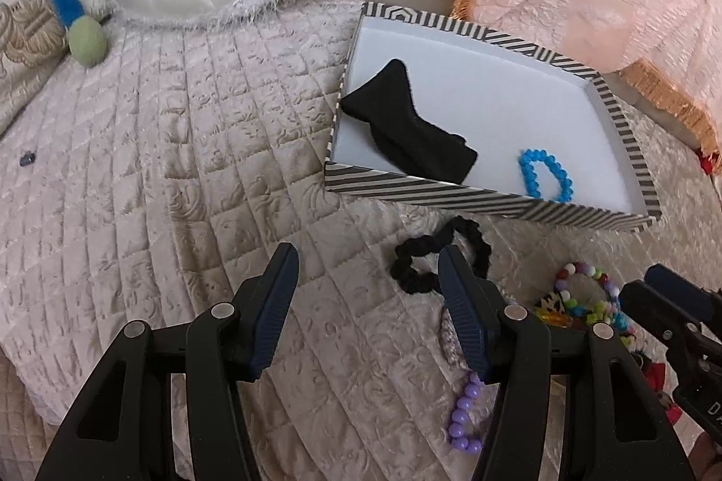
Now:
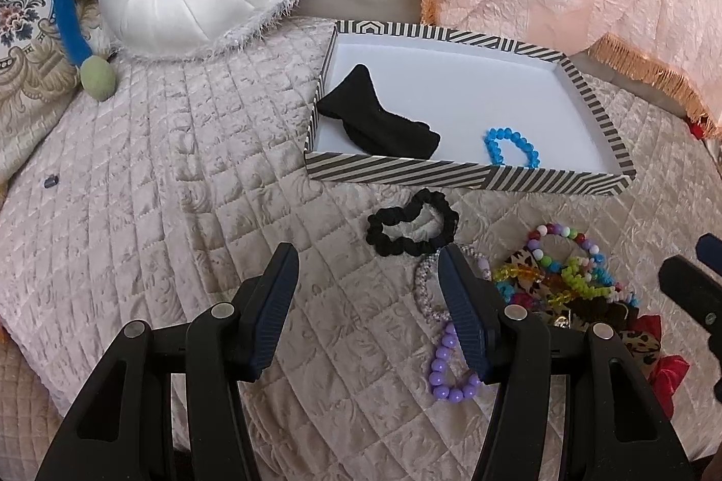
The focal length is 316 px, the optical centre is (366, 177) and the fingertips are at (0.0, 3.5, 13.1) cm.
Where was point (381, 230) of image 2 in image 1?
[409, 264]
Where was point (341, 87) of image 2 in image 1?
[372, 83]
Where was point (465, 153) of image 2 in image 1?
[501, 175]
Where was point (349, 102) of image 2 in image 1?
[380, 103]
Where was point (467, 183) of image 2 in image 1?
[502, 212]
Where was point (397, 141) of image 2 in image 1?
[431, 154]
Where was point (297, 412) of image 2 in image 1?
[304, 459]
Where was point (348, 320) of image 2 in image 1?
[365, 365]
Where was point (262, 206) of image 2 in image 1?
[266, 219]
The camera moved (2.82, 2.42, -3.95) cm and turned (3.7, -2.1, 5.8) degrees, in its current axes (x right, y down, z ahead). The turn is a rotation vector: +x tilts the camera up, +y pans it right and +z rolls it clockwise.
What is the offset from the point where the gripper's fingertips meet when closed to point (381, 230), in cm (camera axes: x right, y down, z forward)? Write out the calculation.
In image 1: (409, 264)
Lens distortion: small
Corrected for the turn = (409, 264) rotated by (-3.7, 2.1, -5.8) degrees = (432, 281)
Shift in x = 432 - 381 = 51 px
Pixels from centre = 432 - 366 = 66 px
Depth = (focal length * move right - pixels from centre * move ahead) / shift = (316 * 2.82 - 66 * (-3.95)) / 51 = (891.12 - (-260.7)) / 51 = 1151.82 / 51 = 22.6 cm
Right of the camera = (x - centre x) * depth / focal length = (381 - 366) * 22.6 / 316 = 1.1 cm
Down from the camera = (y - centre y) * depth / focal length = (230 - 177) * 22.6 / 316 = 3.8 cm
Offset = (right, down, depth) - fingertips = (1.1, 3.8, 22.6) - (0.0, 3.5, 13.1) = (1.1, 0.3, 9.5) cm
Would closing now pinch that exact spot? no
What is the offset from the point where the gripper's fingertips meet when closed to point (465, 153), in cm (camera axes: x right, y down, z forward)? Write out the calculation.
In image 1: (501, 175)
Lens distortion: too large to triangulate
Estimated depth: about 28.0 cm
Right of the camera: about 9.1 cm
Down from the camera: about -2.2 cm
Offset = (right, down, depth) - fingertips = (9.1, -2.2, 28.0) - (0.0, 3.5, 13.1) = (9.1, -5.7, 14.9) cm
Would closing now pinch that exact spot? no
